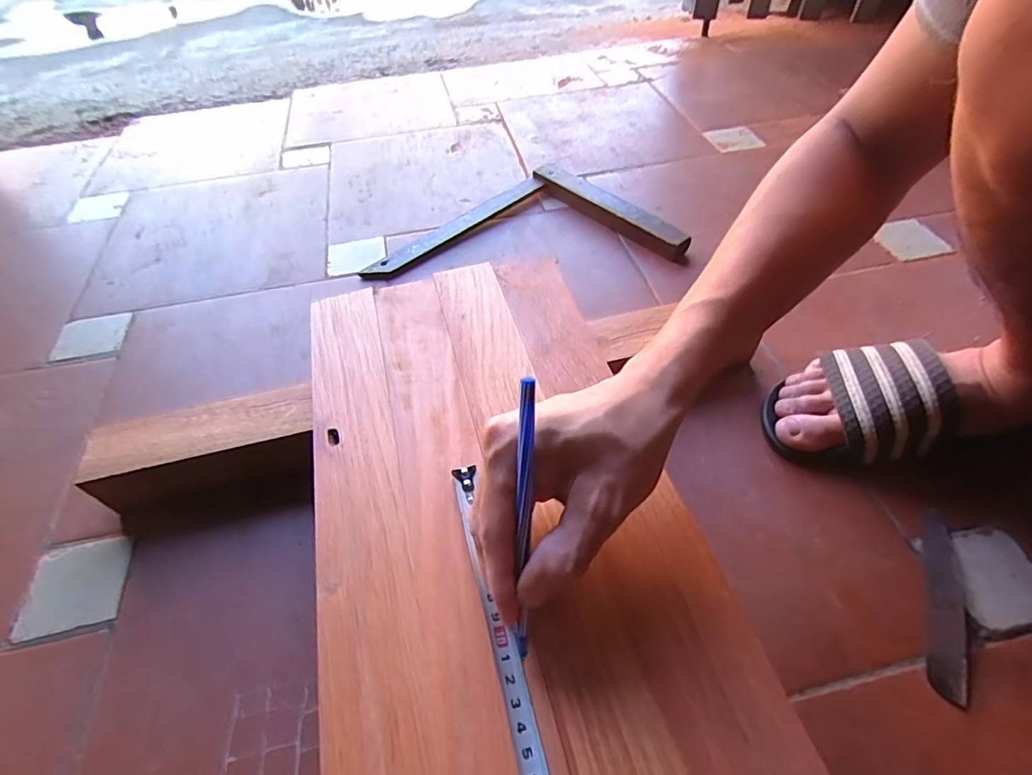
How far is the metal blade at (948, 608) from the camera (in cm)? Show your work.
Edge pixels: (941, 517), (948, 702)
Actual size across the view ~ 13.2 cm
Size in pixels = sqrt((948 - 941)**2 + (702 - 517)**2) = 185 px
Focal length ~ 500 px
Distance from the camera = focal length * actual size / size in pixels = 500 * 13.2 / 185 = 35.7 cm
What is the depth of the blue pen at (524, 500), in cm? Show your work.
Edge pixels: (527, 376), (520, 655)
Actual size across the view ~ 12.9 cm
Size in pixels = sqrt((527 - 520)**2 + (655 - 376)**2) = 279 px
Distance from the camera = focal length * actual size / size in pixels = 500 * 12.9 / 279 = 23.1 cm
